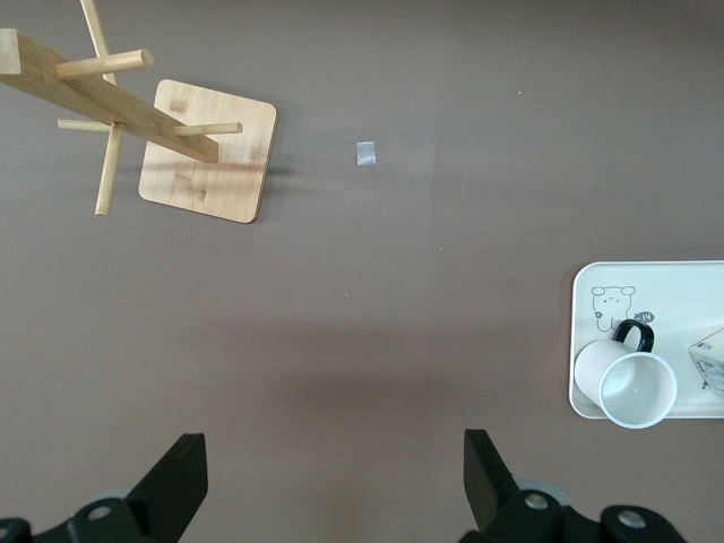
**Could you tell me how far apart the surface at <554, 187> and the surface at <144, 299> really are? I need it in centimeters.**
58.0cm

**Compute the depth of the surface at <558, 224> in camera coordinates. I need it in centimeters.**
58.6cm

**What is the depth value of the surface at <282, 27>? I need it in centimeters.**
56.8cm

